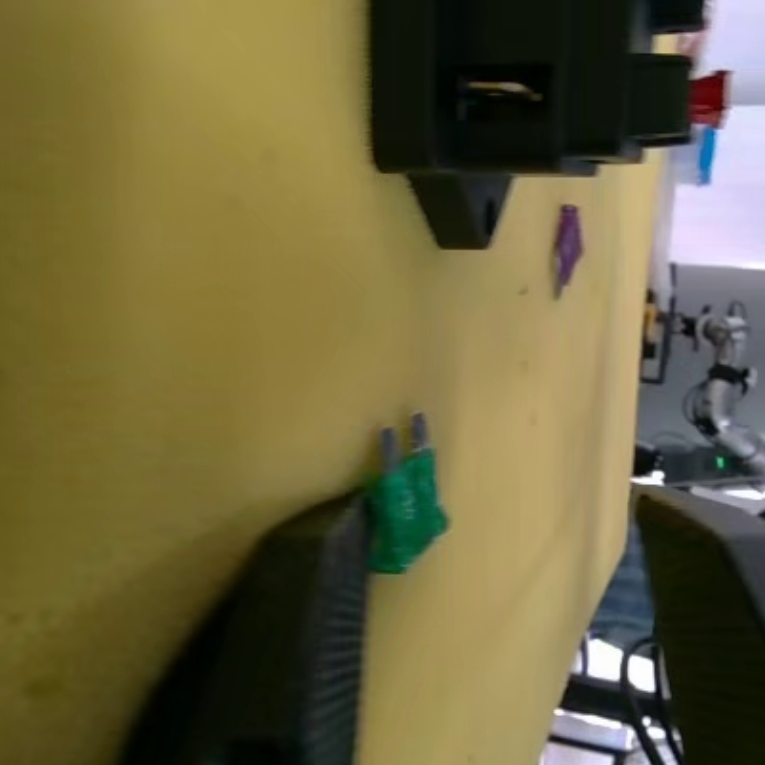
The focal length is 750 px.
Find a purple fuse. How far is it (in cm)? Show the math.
Pixel: (571, 247)
Opposite edges: (568, 205), (568, 285)
Span in the image = 285 - 205 = 80 px
Physical span ~ 2.1 cm
Distance from the camera = focal length * physical span / span in the image = 750 * 2.1 / 80 = 19.7 cm
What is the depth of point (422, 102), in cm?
8.3
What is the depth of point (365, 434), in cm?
9.7
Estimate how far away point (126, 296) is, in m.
0.05
